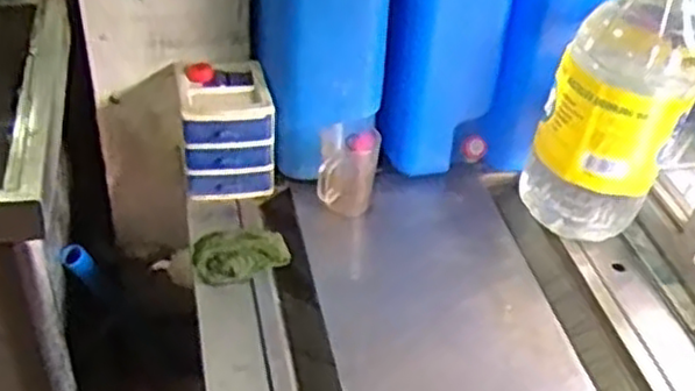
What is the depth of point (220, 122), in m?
1.18
